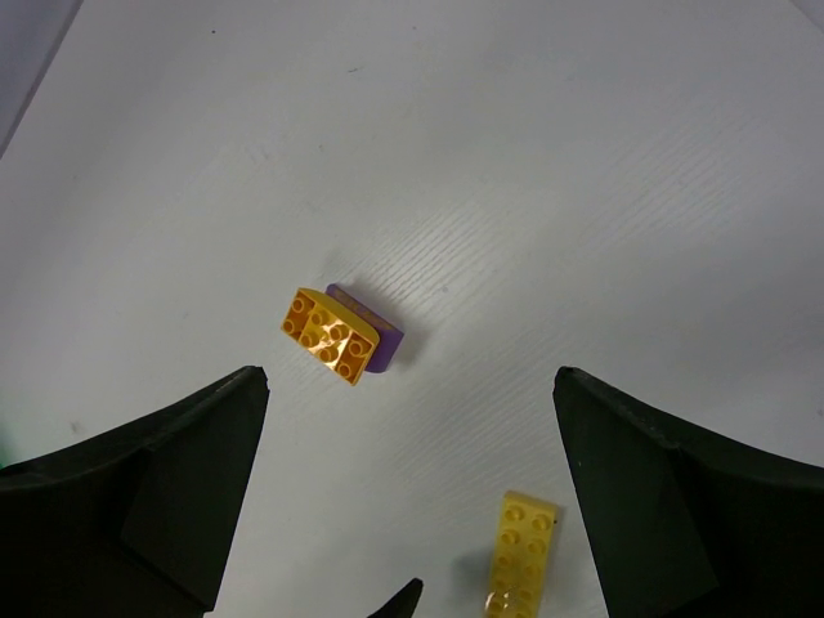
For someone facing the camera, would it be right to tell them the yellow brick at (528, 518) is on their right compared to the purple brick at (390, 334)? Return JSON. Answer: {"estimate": "no"}
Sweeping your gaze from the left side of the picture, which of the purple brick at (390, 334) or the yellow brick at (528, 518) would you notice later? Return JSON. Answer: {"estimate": "the yellow brick"}
